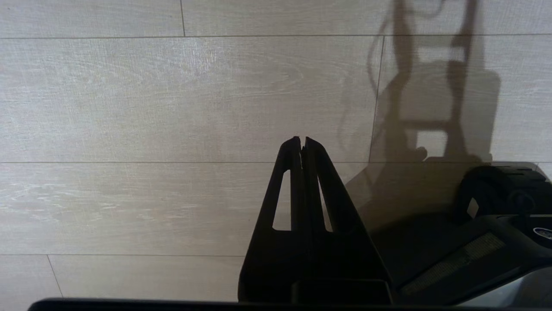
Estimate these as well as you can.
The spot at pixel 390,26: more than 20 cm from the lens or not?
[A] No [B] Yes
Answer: B
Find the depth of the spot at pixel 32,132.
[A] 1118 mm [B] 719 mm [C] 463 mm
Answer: C
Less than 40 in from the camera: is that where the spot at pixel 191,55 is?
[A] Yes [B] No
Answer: A
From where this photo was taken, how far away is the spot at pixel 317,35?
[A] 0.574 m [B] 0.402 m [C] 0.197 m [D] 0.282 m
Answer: B
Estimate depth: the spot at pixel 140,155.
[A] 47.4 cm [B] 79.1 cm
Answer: A
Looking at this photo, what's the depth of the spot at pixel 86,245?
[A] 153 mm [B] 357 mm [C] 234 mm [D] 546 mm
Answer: D
